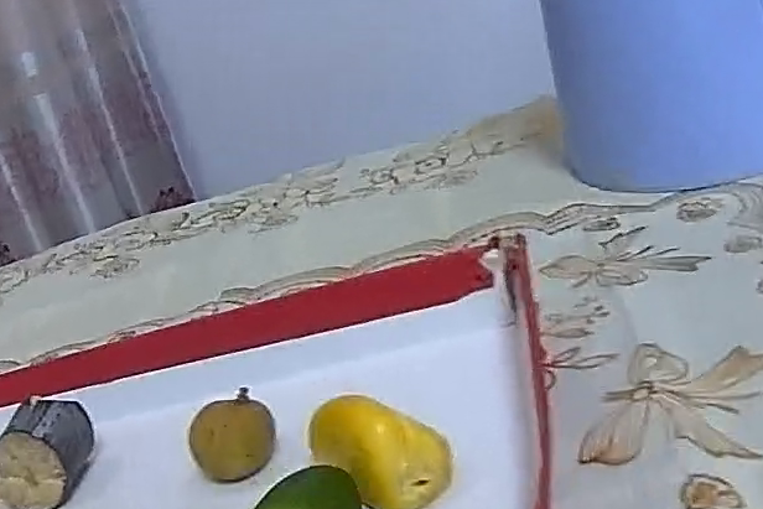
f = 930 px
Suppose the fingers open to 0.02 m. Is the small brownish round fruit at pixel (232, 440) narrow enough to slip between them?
No
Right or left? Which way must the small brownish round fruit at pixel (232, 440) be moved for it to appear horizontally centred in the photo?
Right
